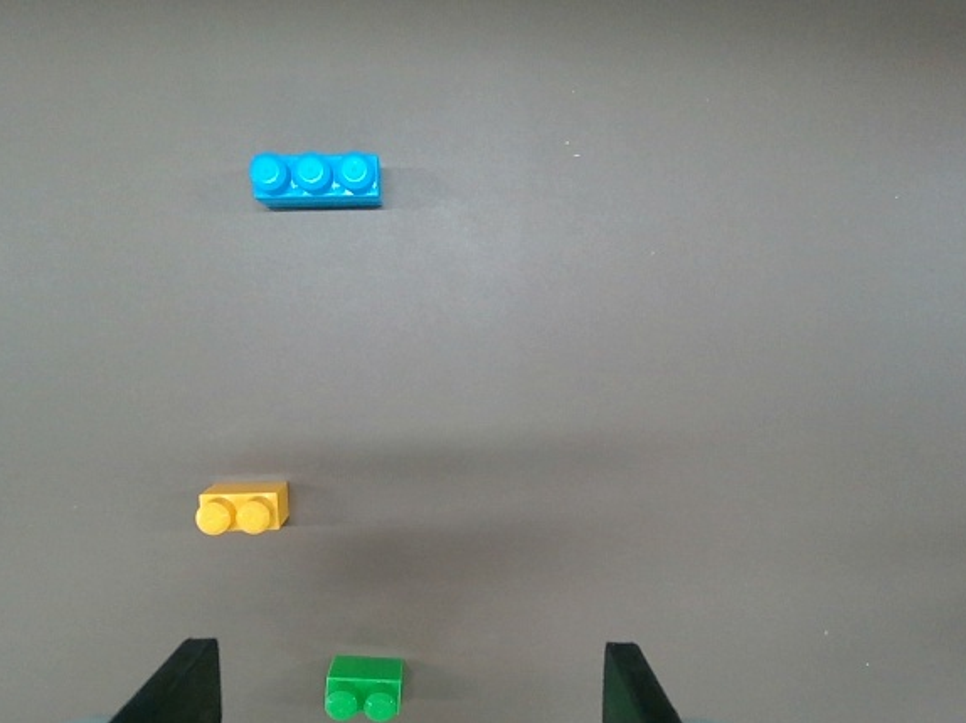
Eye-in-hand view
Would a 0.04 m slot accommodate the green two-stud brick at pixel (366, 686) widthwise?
no
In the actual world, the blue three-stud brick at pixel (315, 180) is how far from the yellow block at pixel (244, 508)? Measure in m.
0.254 m
